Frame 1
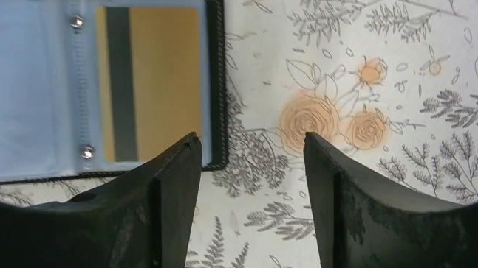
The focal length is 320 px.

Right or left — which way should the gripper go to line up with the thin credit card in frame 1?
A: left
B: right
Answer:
A
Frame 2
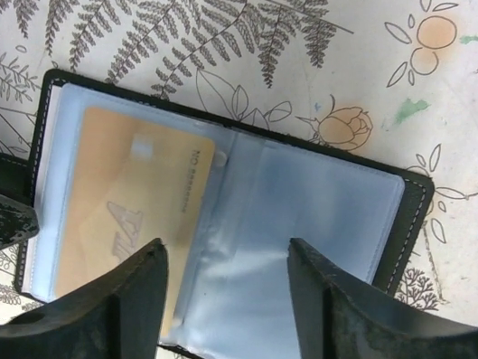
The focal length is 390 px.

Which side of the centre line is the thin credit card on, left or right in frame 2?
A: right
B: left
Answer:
B
